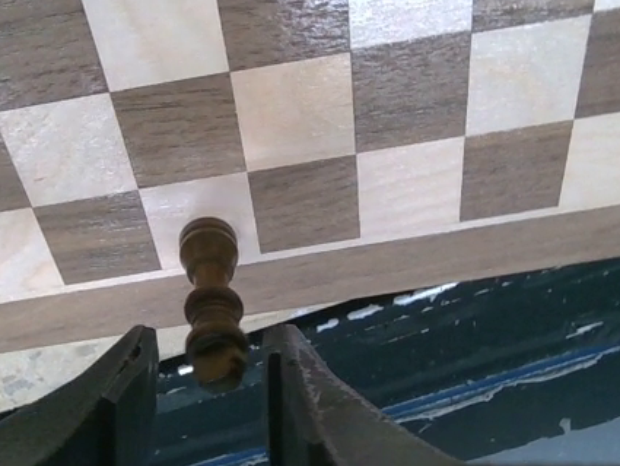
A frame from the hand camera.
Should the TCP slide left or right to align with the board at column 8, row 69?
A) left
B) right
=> A) left
